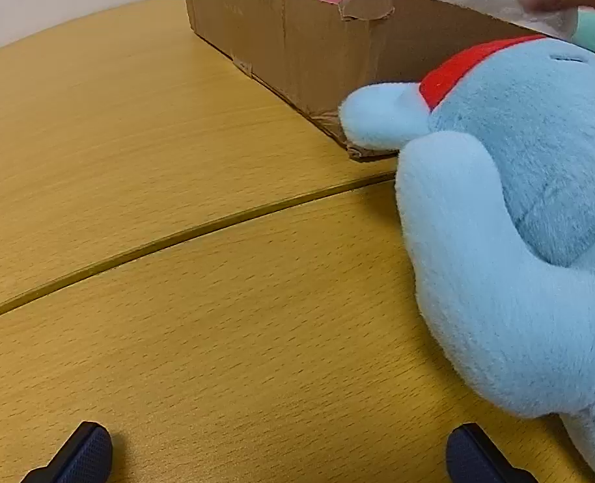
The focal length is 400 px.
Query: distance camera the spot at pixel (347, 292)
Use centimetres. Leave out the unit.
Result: 15.4
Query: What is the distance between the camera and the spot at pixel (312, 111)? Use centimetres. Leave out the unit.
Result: 23.2
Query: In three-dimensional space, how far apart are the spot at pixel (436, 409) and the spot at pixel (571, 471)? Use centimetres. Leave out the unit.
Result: 6.1
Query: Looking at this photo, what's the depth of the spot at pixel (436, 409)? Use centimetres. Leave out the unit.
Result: 12.0
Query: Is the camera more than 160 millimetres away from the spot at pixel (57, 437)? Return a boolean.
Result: False
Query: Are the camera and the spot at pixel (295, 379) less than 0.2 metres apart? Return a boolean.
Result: True
